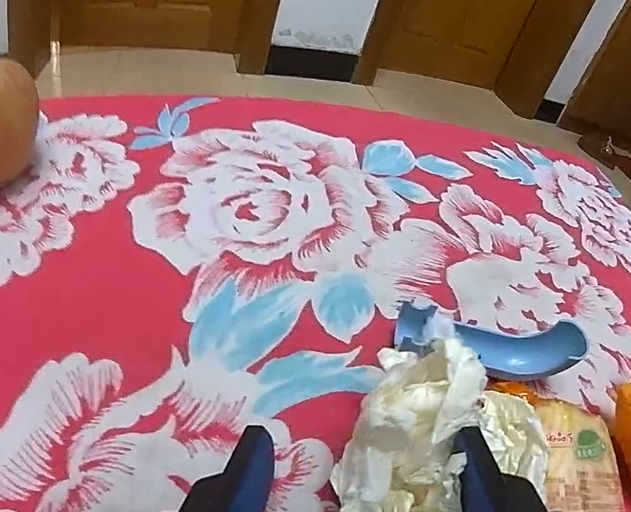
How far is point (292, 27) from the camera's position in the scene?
1559 mm

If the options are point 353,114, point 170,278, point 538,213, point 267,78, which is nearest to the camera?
point 170,278

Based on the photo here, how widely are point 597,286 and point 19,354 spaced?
279mm

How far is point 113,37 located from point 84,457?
76.95 inches

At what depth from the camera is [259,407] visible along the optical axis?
0.14 meters

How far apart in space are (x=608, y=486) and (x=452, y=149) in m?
0.23

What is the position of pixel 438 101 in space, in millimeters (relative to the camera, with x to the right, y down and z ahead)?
(511, -678, 1861)

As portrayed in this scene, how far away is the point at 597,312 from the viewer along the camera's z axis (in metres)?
0.21

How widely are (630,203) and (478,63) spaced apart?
100.9 cm

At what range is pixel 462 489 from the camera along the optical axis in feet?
0.31

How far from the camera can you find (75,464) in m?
0.11

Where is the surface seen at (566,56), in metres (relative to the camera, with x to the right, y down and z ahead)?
(1.159, -1.014, 1.834)

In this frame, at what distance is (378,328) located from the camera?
170 mm

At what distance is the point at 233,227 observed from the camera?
0.19 metres

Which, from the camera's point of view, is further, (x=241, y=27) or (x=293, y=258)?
(x=241, y=27)

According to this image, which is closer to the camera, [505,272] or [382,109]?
[505,272]

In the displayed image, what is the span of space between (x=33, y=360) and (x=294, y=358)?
91 mm

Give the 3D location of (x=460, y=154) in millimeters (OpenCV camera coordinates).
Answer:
(95, -70, 293)

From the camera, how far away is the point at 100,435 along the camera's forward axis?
0.12 m

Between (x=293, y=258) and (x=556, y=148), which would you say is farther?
(x=556, y=148)

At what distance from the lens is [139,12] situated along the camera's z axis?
5.153 feet

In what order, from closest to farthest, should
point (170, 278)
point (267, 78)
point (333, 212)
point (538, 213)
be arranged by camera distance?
point (170, 278), point (333, 212), point (538, 213), point (267, 78)

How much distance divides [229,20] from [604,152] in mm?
1832
